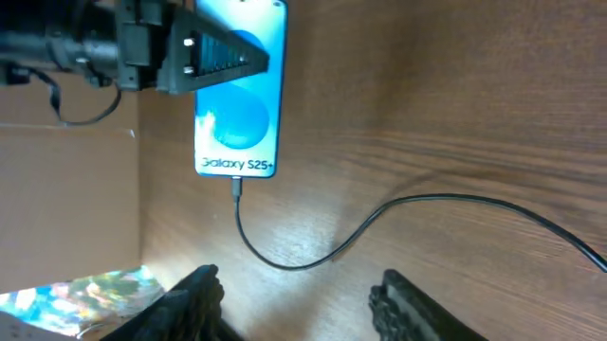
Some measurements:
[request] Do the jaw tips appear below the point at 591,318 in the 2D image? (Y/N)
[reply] N
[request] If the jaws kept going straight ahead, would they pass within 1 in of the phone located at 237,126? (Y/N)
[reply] N
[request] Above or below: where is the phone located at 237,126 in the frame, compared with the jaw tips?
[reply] above
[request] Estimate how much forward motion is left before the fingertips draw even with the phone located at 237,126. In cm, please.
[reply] roughly 16.8 cm
